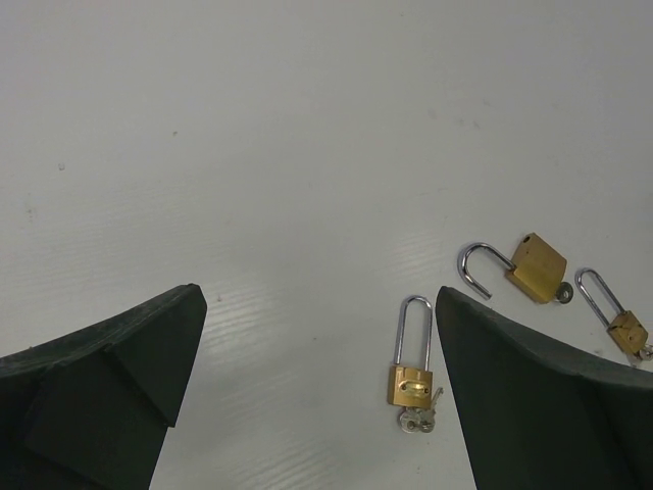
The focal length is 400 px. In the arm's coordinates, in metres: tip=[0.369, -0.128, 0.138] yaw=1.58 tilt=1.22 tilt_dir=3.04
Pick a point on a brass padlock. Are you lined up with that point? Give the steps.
Brass padlock: at (626, 331)
Where the gripper would land if lowered straight down: (270, 330)
Offset right in the picture ~ 0.309 m
Offset up in the picture ~ 0.011 m
Picture right, in the arm's axes = (cos(yaw), sin(yaw)) = (cos(1.58), sin(1.58)) = (-0.009, 1.000)
Picture up, in the arm's axes = (-sin(yaw), cos(yaw)) = (-1.000, -0.009)
Move = offset right * picture right + offset up * picture up = 0.309 * (-0.009, 1.000) + 0.011 * (-1.000, -0.009) = (-0.014, 0.309) m
New position = tip + move = (0.369, -0.128) + (-0.014, 0.309) = (0.355, 0.181) m
Distance to move = sqrt((-0.014)**2 + 0.309**2) = 0.309 m
Lined up (within 0.02 m)? 0.309 >= 0.02, so no
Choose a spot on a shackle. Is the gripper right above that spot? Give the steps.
Shackle: at (409, 300)
Where the gripper would land if lowered straight down: (270, 330)
Offset right in the picture ~ 0.103 m
Offset up in the picture ~ 0.027 m
Picture right, in the arm's axes = (cos(yaw), sin(yaw)) = (cos(1.58), sin(1.58)) = (-0.009, 1.000)
Picture up, in the arm's axes = (-sin(yaw), cos(yaw)) = (-1.000, -0.009)
Move = offset right * picture right + offset up * picture up = 0.103 * (-0.009, 1.000) + 0.027 * (-1.000, -0.009) = (-0.028, 0.103) m
New position = tip + move = (0.369, -0.128) + (-0.028, 0.103) = (0.341, -0.025) m
Distance to move = sqrt((-0.028)**2 + 0.103**2) = 0.107 m
Lined up (within 0.02 m)? 0.107 >= 0.02, so no
